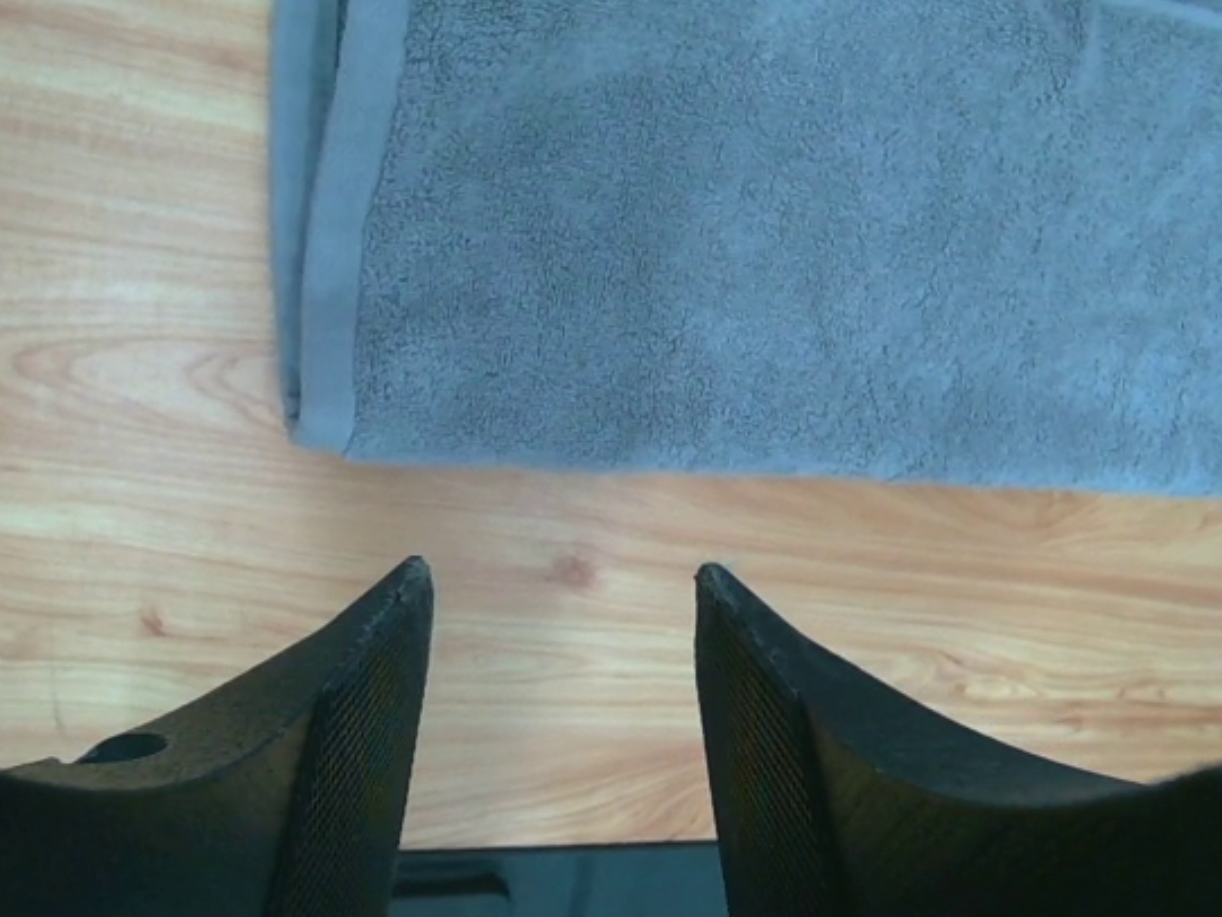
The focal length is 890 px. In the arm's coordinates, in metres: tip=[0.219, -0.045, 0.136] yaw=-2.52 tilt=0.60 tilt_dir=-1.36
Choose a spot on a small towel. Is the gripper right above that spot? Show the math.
Small towel: at (802, 195)
Spot straight below the gripper: (453, 401)
Gap right in the image ≈ 0.111 m
Gap up in the image ≈ 0.061 m
Image right, in the arm's axes = (cos(yaw), sin(yaw)) = (cos(-2.52), sin(-2.52)) = (-0.813, -0.582)
Image up, in the arm's axes = (-sin(yaw), cos(yaw)) = (0.582, -0.813)
Move = gap right × image right + gap up × image up = 0.111 × (-0.813, -0.582) + 0.061 × (0.582, -0.813) = (-0.055, -0.114) m
New position = tip + move = (0.219, -0.045) + (-0.055, -0.114) = (0.164, -0.159) m
Length of the move = √((-0.055)² + (-0.114)²) = 0.127 m
Lined up (within 0.02 m)? 0.127 ≥ 0.02, so no
